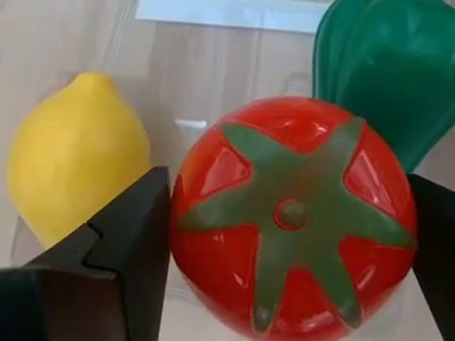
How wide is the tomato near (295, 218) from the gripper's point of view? 0.05 metres
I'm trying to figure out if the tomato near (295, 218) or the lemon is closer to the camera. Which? the tomato
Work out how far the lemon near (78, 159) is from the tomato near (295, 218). 0.08 metres
